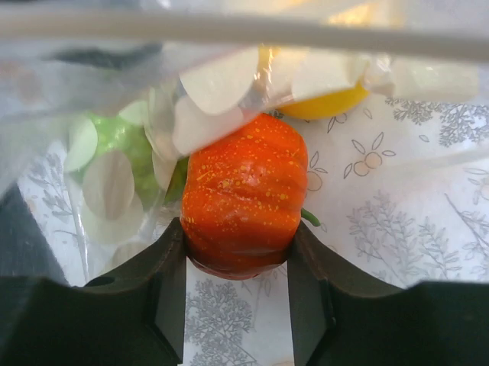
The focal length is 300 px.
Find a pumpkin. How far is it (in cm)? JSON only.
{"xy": [243, 197], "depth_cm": 10.8}
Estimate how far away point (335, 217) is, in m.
0.175
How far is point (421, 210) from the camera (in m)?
0.161
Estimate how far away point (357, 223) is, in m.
0.171
